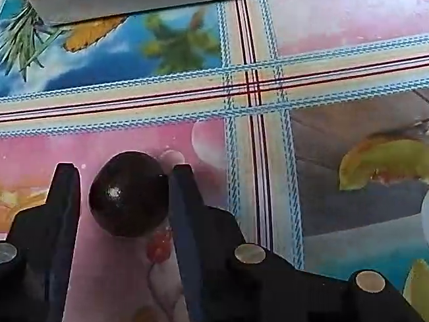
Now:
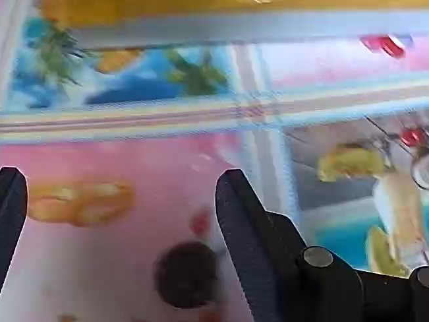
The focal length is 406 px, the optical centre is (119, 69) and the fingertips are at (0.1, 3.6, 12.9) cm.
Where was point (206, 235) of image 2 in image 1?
[167, 263]
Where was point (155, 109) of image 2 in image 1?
[123, 92]
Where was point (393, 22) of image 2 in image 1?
out of view
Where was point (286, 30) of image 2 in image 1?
out of view
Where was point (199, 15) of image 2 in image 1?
out of view
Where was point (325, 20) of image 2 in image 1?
out of view
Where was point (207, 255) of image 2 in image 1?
[162, 291]
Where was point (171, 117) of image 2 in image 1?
[141, 101]
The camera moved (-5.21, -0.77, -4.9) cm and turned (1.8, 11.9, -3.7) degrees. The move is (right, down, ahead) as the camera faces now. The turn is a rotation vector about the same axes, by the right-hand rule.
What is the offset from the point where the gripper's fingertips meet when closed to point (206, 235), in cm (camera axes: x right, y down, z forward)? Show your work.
Same point in image 1: (167, 263)
Lens distortion: significant, but it mostly cancels in the depth
With the camera's turn undone = (167, 263) rotated by (-1.8, -11.9, 3.7) degrees = (69, 279)
Shift in x = 69 - 206 = -137 px
Pixels from centre = 69 - 119 = -50 px
Depth = (focal length * move right - pixels from centre * move ahead) / shift = (406 * (-5.21) - (-50) * (-4.9)) / (-137) = (-2115.26 - 245) / (-137) = -2360.26 / (-137) = 17.2 cm
Right of the camera ≈ 4.0 cm
Down from the camera ≈ 7.6 cm
Offset = (right, down, depth) - fingertips = (4.0, 7.6, 17.2) - (0.1, 3.6, 12.9) = (3.9, 4.0, 4.3) cm
Would the fingertips close on that exact spot? no
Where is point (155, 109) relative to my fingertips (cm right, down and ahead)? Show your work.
Same point in image 1: (123, 92)
Lens distortion: small
With the camera's turn undone = (123, 92) rotated by (-1.8, -11.9, 3.7) degrees = (36, 103)
Shift in x = 36 - 155 = -119 px
Pixels from centre = 36 - 119 = -83 px
Depth = (focal length * move right - pixels from centre * move ahead) / shift = (406 * (-5.21) - (-83) * (-4.9)) / (-119) = (-2115.26 - 406.7) / (-119) = -2521.96 / (-119) = 21.2 cm
Right of the camera = (x - centre x) * depth / focal length = (155 - 119) * 21.2 / 406 = 1.9 cm
Down from the camera = (y - centre y) * depth / focal length = (109 - 69) * 21.2 / 406 = 2.1 cm
Offset = (right, down, depth) - fingertips = (1.9, 2.1, 21.2) - (0.1, 3.6, 12.9) = (1.8, -1.5, 8.3) cm
Would the fingertips close on that exact spot? no
